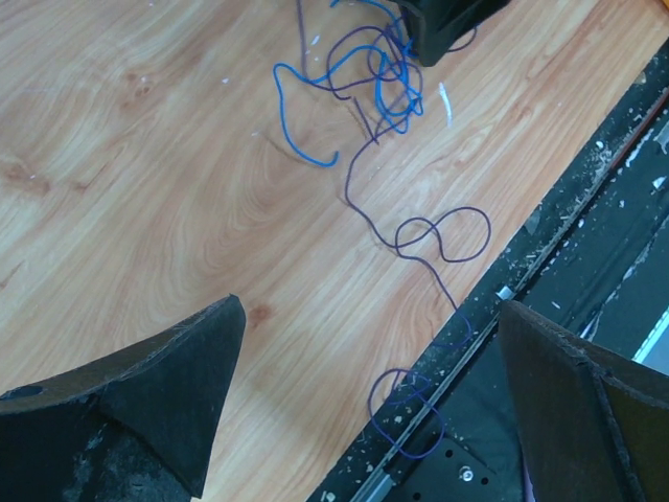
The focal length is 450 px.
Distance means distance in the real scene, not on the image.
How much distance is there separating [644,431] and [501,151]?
0.31 m

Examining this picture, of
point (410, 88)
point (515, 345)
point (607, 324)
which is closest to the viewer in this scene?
point (515, 345)

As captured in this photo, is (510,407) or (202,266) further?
(510,407)

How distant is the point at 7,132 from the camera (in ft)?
0.97

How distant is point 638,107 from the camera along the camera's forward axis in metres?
0.37

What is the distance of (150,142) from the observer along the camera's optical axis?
0.31 metres

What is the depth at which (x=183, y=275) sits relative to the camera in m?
0.32

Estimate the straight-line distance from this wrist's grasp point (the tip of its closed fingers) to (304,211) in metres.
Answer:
0.19

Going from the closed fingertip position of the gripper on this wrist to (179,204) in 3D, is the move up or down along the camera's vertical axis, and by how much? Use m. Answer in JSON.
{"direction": "up", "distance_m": 0.050}

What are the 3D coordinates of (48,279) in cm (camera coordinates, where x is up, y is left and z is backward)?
(-1.9, 18.2, -30.3)

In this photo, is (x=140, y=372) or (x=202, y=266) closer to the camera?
(x=140, y=372)

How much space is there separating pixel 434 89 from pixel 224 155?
0.16 metres

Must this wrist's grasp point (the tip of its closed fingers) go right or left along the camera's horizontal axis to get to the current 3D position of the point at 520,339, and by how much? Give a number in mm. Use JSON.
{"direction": "right", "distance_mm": 41}

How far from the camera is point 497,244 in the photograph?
35.1cm

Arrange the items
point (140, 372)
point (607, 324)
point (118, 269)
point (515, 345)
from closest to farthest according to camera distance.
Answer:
point (140, 372), point (515, 345), point (118, 269), point (607, 324)

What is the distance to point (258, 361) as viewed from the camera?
325 mm

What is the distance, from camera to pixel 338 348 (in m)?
0.33

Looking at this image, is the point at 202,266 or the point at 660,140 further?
the point at 660,140

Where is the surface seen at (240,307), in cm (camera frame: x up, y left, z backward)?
(-1.9, 3.0, -14.9)

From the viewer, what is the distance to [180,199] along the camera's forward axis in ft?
1.03

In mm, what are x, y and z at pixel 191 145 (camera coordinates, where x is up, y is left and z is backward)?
(71, 95, -313)

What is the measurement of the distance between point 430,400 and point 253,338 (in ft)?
0.48

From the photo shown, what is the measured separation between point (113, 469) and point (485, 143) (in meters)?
0.33

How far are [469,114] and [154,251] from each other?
0.25 m

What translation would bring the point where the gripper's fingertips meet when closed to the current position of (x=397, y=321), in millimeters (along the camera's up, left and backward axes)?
(-35, -37, -192)

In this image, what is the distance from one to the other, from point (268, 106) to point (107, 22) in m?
0.11

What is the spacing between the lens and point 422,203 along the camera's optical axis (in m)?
0.34
